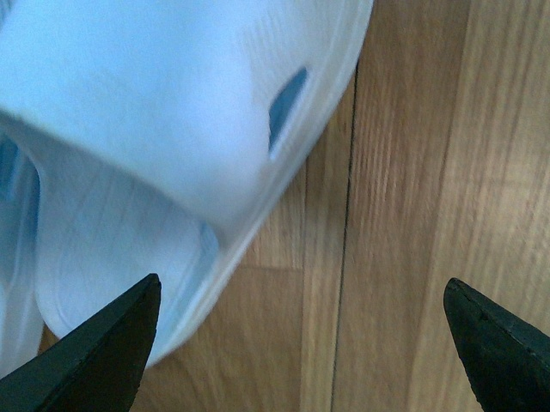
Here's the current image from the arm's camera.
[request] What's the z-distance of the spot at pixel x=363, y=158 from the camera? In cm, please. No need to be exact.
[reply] Depth: 15 cm.
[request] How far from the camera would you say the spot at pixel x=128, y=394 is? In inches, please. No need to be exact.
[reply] I'd say 3 in.
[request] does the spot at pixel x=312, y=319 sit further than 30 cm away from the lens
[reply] No.
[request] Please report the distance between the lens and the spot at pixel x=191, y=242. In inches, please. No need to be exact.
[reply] Estimated at 6 in.
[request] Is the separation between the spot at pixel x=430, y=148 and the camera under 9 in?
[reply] Yes.
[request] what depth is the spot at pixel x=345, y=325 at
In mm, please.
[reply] About 173 mm.
